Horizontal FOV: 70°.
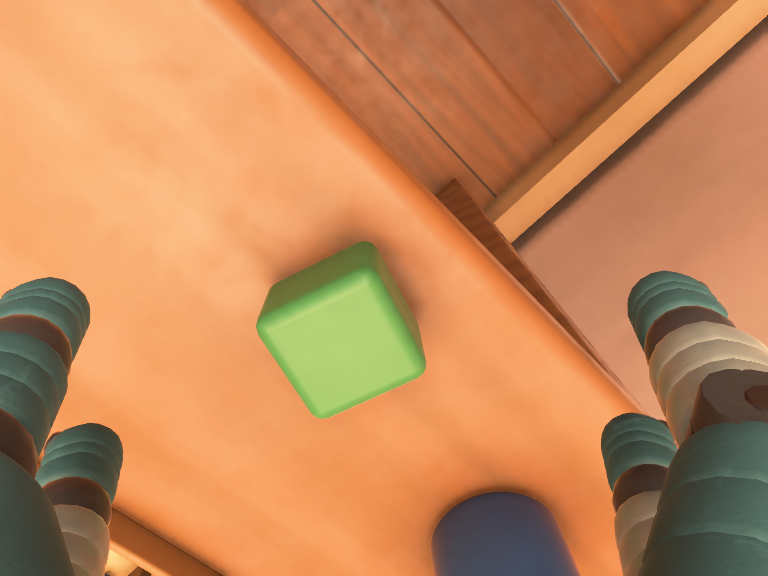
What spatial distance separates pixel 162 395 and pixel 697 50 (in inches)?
36.82

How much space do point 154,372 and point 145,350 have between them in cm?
1.1

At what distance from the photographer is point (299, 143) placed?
0.21 meters

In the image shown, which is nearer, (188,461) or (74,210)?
(74,210)

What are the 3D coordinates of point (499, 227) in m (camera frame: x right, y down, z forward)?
(0.200, -0.105, 0.945)

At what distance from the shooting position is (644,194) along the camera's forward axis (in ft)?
2.58

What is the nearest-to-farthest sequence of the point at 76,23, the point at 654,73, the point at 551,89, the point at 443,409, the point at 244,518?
the point at 76,23 < the point at 443,409 < the point at 244,518 < the point at 654,73 < the point at 551,89

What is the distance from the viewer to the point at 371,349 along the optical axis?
0.20 meters

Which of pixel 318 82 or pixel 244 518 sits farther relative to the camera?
pixel 244 518

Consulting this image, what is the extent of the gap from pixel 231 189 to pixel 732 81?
879mm

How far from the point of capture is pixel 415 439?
0.26m

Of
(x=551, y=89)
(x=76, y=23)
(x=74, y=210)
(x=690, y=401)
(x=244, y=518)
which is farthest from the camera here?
(x=551, y=89)

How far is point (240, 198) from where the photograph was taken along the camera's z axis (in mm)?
215

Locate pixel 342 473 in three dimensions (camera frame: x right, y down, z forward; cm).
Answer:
(-2.0, 9.1, 27.0)

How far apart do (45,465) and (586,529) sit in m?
0.27

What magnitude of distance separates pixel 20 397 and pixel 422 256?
0.17m

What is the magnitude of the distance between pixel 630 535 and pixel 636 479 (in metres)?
0.01

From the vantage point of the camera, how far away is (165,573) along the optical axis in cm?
26.8

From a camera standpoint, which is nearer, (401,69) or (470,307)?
(470,307)

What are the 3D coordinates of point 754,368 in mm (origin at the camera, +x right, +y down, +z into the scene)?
(53, 12, 79)

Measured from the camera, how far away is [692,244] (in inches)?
25.15

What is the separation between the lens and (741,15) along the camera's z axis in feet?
2.72

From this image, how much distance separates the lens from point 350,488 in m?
0.27
